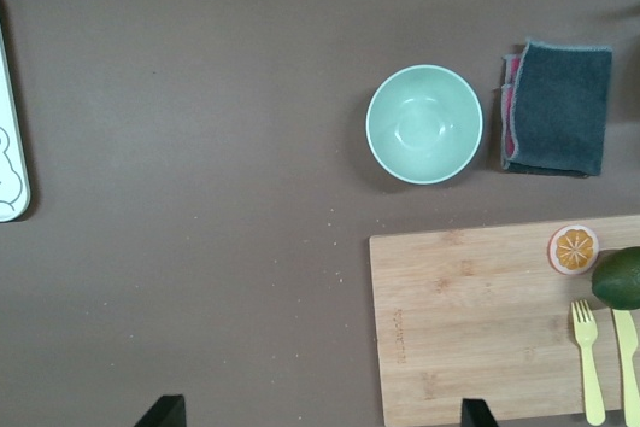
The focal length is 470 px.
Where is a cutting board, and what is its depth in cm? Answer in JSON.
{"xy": [471, 303], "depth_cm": 54.3}
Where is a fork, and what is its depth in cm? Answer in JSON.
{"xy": [585, 325], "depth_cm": 53.5}
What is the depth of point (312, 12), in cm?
51.0
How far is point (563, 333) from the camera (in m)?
0.547
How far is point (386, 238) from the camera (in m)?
0.533
